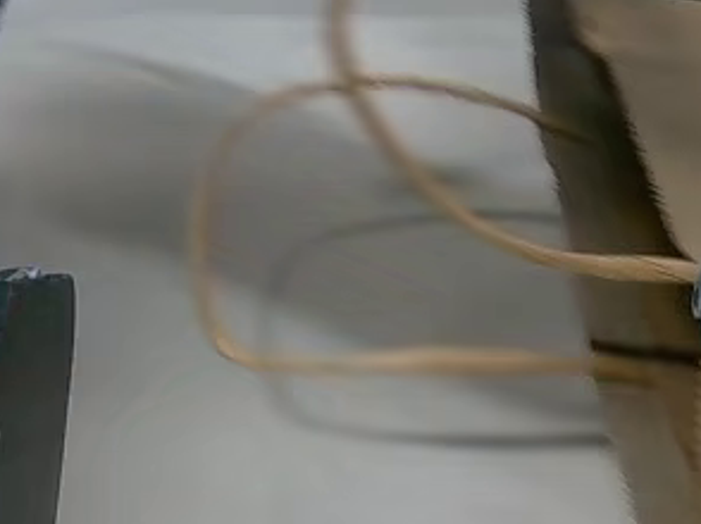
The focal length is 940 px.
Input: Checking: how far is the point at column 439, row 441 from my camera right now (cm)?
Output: 22.5
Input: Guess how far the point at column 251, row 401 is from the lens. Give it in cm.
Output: 23.6
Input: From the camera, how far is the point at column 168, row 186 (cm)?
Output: 29.6
